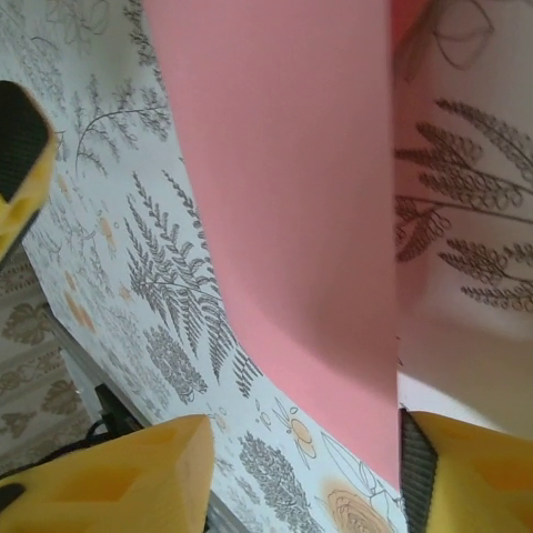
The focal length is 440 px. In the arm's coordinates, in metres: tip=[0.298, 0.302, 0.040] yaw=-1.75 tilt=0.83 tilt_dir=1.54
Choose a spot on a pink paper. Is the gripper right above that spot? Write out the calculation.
Pink paper: pixel (278, 86)
Spot straight below the gripper: (372, 378)
Offset right in the picture ≈ -0.030 m
Offset up in the picture ≈ 0.064 m
Picture right, in the arm's axes = (cos(yaw), sin(yaw)) = (cos(-1.75), sin(-1.75)) = (-0.178, -0.984)
Picture up, in the arm's axes = (-sin(yaw), cos(yaw)) = (0.984, -0.178)
Move = offset right · picture right + offset up · picture up = -0.030 · (-0.178, -0.984) + 0.064 · (0.984, -0.178) = (0.068, 0.018) m
New position = tip + move = (0.298, 0.302) + (0.068, 0.018) = (0.366, 0.320) m
Length of the move = √(0.068² + 0.018²) = 0.070 m
Lined up (within 0.02 m)? 0.070 ≥ 0.02, so no
